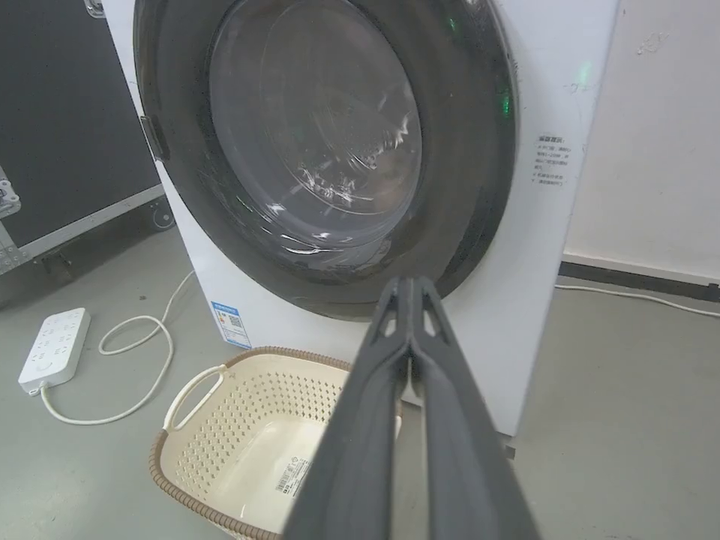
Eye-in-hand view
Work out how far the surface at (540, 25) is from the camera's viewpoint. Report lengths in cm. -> approximately 28.3 cm
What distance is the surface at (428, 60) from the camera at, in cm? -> approximately 31.7 cm
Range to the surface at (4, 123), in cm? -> approximately 90.2 cm
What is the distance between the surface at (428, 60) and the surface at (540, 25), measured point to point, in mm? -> approximately 96 mm
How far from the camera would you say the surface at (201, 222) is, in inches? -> approximately 22.9 in
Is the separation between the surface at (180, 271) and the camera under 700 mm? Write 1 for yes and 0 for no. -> 0
